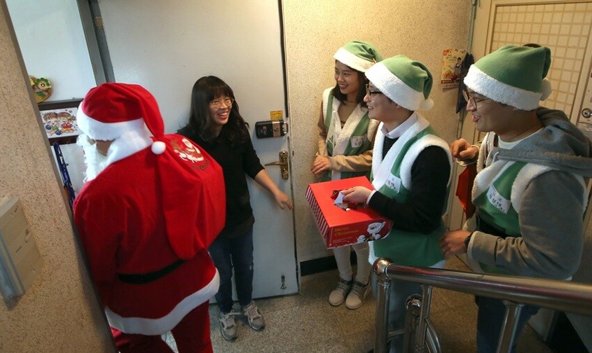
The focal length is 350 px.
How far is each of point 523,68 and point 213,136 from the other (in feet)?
4.74

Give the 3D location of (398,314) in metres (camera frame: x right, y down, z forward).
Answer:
(0.47, 0.64, 1.64)

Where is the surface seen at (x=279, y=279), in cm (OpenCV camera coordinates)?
(-12, 72, 251)

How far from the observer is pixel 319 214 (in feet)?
5.33

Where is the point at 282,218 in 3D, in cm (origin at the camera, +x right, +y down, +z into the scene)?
(-9, 28, 235)

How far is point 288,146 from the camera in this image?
2205 mm

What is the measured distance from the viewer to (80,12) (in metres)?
1.81

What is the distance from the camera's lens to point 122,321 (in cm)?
126

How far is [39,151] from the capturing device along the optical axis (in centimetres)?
94

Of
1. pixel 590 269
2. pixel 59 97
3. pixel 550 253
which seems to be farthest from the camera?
pixel 59 97

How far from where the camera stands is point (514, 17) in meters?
1.99

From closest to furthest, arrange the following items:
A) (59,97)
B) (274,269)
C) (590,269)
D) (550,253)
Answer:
1. (550,253)
2. (590,269)
3. (59,97)
4. (274,269)

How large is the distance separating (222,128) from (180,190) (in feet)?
2.67

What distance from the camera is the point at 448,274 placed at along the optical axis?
931 mm

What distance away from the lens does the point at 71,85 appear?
6.43ft

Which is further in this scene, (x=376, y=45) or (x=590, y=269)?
(x=376, y=45)

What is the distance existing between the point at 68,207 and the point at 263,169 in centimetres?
119

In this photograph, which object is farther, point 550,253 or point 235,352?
point 235,352

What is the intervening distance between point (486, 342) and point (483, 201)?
2.06 ft

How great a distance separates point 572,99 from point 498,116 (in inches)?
33.1

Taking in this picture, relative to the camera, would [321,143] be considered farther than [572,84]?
Yes

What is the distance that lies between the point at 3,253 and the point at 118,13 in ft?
5.08

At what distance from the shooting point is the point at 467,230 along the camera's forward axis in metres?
1.42
